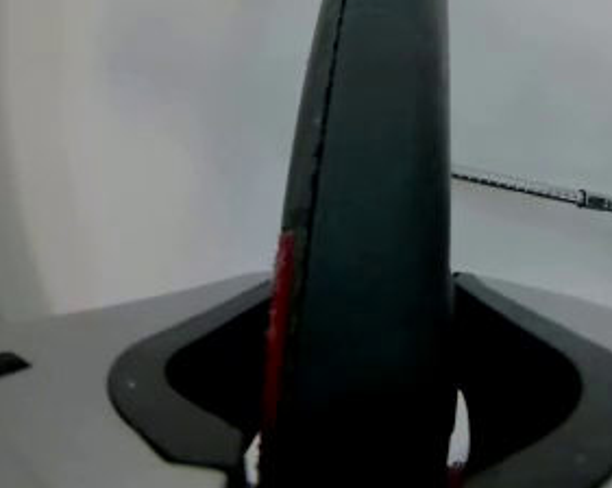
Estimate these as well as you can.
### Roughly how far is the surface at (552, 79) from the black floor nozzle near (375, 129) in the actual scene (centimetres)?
64.0 centimetres

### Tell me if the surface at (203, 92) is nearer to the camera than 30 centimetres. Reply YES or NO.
NO

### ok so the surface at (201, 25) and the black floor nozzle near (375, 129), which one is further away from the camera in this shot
the surface at (201, 25)

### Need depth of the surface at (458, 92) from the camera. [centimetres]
52.2 centimetres

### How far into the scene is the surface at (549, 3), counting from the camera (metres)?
0.380 metres

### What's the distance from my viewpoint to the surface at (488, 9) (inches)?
16.5 inches

